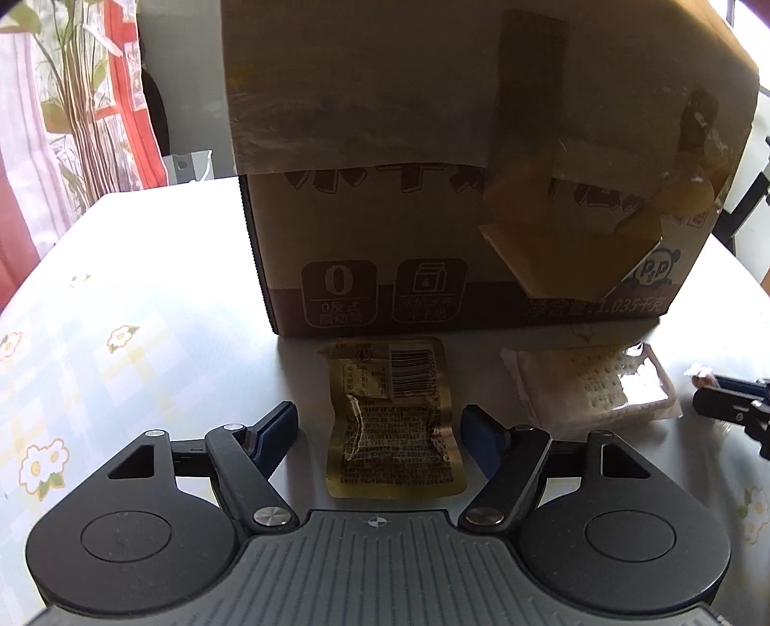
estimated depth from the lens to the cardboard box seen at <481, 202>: 5.6 inches
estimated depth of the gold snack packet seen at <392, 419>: 6.1 inches
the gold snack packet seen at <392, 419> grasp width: 2.1 inches
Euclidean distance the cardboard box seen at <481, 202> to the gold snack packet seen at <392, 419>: 4.0 inches
